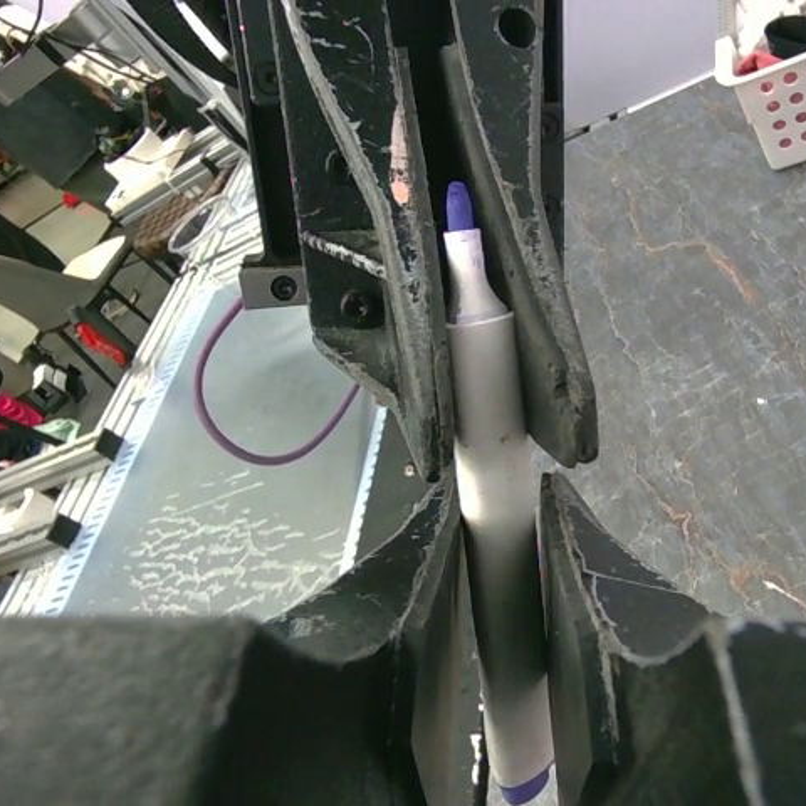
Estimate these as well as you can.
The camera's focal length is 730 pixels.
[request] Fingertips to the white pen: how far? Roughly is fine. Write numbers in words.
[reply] Four centimetres
